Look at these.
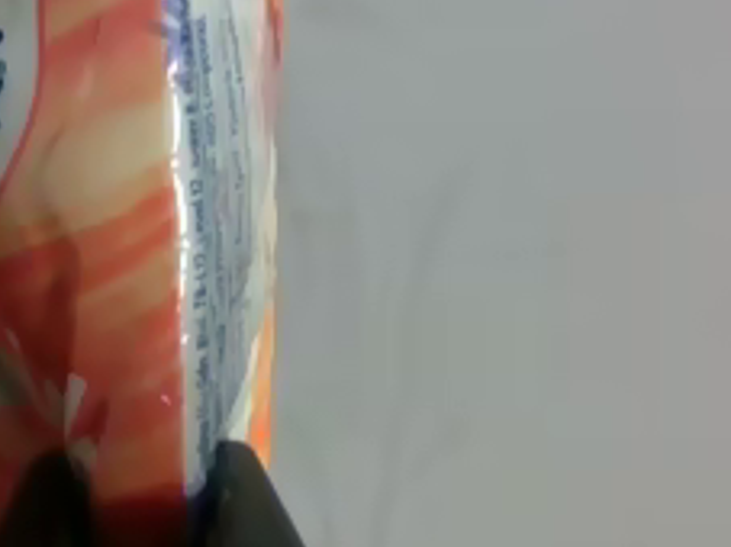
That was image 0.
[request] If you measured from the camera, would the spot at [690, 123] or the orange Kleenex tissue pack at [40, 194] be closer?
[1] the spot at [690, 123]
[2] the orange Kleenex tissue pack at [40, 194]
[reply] [2]
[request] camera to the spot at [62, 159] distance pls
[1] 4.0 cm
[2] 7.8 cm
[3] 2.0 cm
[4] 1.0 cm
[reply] [2]
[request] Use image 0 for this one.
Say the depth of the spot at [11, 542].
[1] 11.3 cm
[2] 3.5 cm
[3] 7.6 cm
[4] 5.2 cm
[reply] [3]
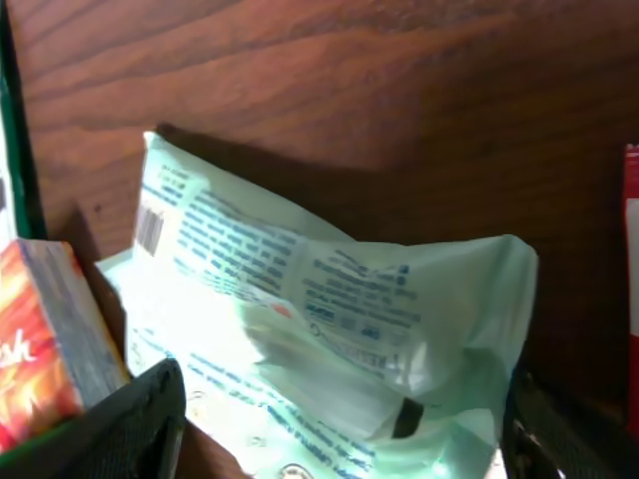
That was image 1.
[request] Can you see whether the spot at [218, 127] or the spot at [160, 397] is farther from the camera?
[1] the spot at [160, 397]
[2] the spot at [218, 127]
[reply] [2]
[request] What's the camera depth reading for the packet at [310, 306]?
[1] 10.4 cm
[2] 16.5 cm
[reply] [1]
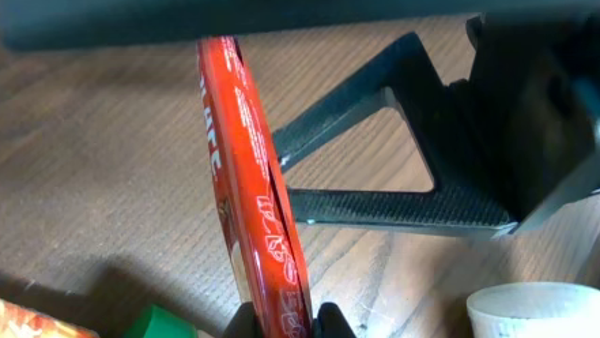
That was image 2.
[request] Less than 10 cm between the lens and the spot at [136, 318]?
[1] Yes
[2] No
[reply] [2]
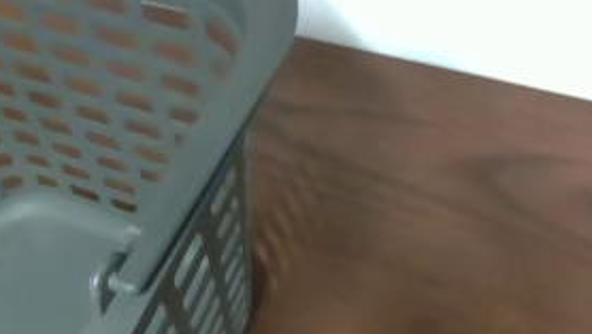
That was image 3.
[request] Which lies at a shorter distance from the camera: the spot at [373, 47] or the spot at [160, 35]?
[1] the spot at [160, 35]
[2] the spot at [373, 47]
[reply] [1]
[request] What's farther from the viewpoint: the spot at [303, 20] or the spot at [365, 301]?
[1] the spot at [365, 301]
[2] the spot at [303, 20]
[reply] [2]
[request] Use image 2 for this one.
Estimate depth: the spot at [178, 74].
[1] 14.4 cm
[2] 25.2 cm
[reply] [2]
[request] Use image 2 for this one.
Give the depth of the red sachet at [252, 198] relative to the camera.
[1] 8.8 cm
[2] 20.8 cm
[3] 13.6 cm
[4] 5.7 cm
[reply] [1]
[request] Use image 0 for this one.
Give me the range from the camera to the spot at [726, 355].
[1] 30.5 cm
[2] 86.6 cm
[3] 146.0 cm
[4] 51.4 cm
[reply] [1]
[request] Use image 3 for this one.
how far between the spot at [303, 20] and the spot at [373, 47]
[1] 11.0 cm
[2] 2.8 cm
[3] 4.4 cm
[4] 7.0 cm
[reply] [4]
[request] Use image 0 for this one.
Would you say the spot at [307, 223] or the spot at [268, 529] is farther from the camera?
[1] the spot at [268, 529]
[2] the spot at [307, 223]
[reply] [2]
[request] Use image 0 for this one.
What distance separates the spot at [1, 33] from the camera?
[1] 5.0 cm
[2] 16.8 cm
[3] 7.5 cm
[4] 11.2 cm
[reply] [3]
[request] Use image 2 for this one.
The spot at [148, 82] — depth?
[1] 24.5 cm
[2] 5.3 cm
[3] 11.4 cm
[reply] [1]
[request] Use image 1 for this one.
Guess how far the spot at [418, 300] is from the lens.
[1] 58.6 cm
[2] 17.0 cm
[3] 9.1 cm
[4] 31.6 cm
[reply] [3]
